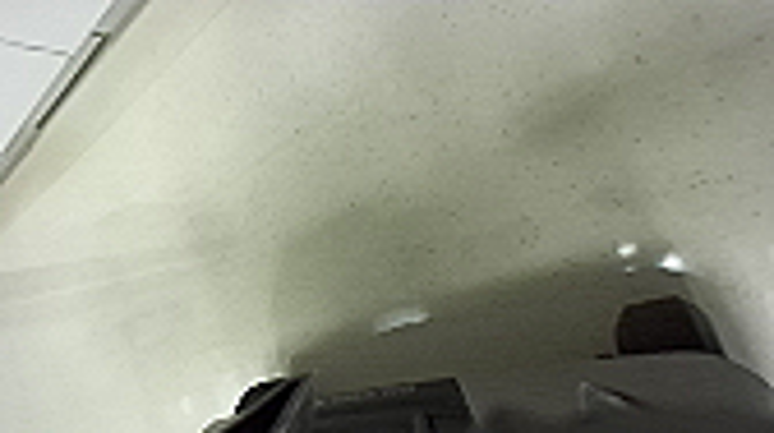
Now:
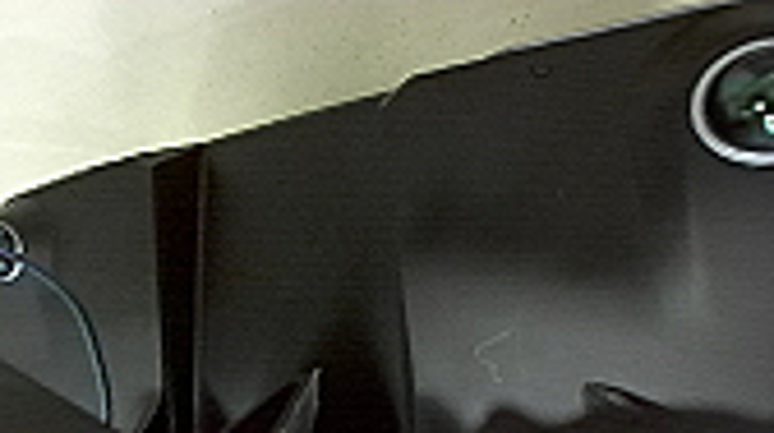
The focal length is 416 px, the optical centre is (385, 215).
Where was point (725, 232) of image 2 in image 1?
out of view
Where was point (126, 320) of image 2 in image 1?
out of view
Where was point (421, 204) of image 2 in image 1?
out of view
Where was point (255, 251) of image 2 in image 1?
out of view
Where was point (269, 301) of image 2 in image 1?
out of view
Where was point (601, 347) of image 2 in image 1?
out of view
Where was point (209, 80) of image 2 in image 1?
[279, 291]
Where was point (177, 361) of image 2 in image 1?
out of view
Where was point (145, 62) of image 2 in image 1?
[229, 277]
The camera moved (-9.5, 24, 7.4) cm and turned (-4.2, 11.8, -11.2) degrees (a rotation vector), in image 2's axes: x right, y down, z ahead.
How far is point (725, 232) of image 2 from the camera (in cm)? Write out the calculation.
In image 1: out of view, so can't triangulate
Depth by eye ≈ 19.6 cm
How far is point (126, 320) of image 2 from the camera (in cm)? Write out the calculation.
In image 1: out of view, so can't triangulate
Depth by eye ≈ 32.3 cm
